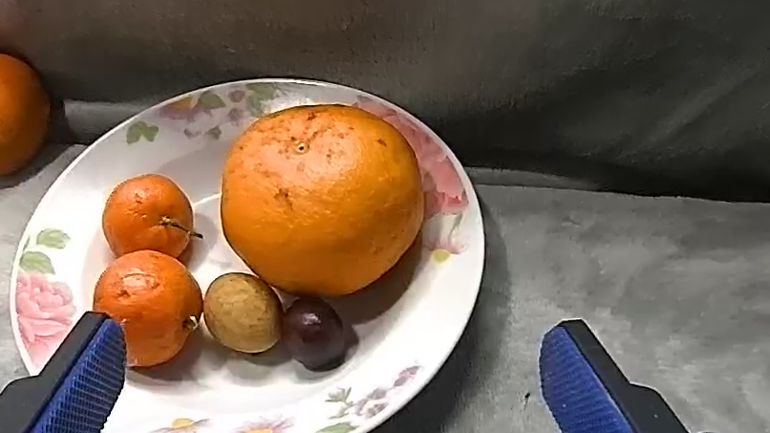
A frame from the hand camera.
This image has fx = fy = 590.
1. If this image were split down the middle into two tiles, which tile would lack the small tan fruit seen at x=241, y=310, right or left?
right
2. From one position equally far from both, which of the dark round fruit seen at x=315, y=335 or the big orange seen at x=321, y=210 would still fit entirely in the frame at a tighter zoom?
the dark round fruit
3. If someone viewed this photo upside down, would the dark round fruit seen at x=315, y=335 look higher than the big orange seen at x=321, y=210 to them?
yes
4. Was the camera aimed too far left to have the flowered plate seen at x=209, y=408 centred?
no
